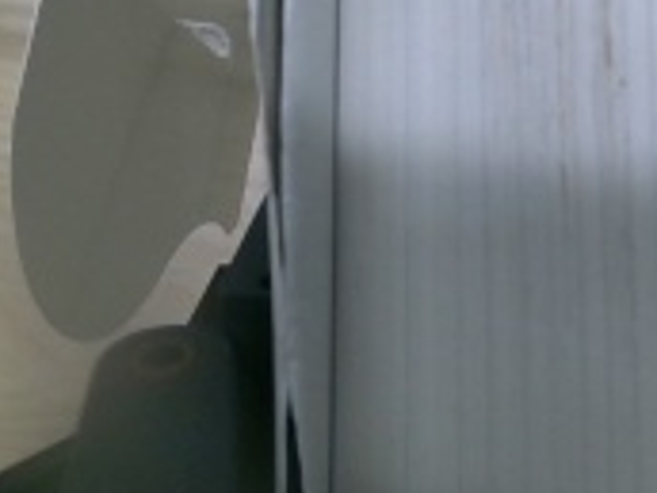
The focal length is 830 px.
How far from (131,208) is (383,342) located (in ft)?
0.34

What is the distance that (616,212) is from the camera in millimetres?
67

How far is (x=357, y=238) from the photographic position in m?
0.07

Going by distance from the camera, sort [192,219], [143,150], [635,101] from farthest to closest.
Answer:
[192,219] > [143,150] > [635,101]

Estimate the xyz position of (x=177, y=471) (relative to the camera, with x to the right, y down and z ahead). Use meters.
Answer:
(-0.011, 0.016, 0.065)

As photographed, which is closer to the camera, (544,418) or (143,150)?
(544,418)

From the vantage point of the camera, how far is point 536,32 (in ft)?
0.22

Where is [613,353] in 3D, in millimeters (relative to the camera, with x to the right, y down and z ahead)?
(23, 9, 67)

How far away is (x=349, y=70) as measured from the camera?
70 mm

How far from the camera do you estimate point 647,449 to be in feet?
0.22

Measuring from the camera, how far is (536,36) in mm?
68

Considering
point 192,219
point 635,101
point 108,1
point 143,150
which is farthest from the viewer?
point 192,219

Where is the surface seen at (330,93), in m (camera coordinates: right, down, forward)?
(0.000, -0.013, 0.070)

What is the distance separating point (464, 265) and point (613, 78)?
0.067 feet

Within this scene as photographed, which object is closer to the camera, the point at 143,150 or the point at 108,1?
the point at 108,1

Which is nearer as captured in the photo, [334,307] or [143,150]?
[334,307]

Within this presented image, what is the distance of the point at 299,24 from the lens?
7.0cm

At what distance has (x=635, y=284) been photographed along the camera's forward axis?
66mm

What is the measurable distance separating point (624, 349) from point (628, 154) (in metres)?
0.02

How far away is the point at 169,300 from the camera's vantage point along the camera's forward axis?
0.27m

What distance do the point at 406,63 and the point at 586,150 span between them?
0.67 inches
